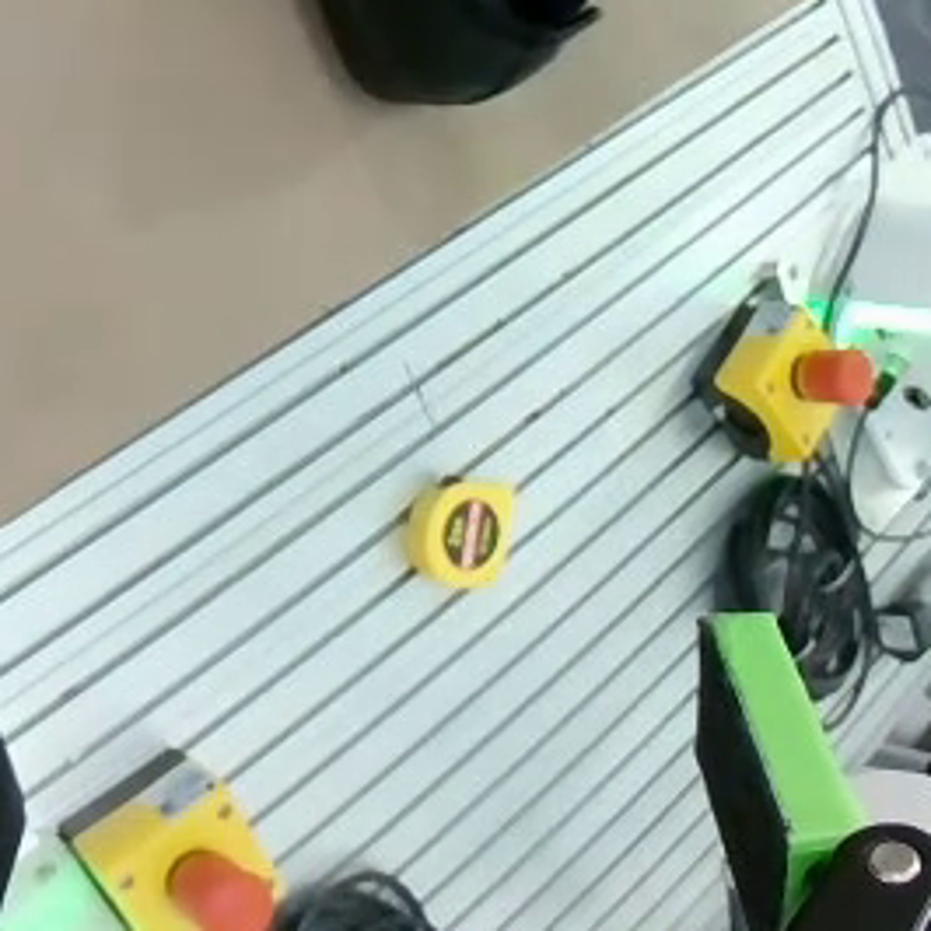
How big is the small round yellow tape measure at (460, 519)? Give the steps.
True size ≈ 5.8 cm
Edges: (460, 481), (460, 586)
Size in the image = 586 - 481 = 105 px
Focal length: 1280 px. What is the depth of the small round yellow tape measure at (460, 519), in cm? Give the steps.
Depth = focal length × true size / size in the image = 1280 × 5.8 / 105 = 70.7 cm
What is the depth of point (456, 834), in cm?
71.9
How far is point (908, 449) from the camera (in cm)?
89.9
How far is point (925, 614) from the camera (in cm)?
92.6
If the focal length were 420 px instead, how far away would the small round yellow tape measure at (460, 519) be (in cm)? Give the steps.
Depth = focal length × true size / size in the image = 420 × 5.8 / 105 = 23.2 cm
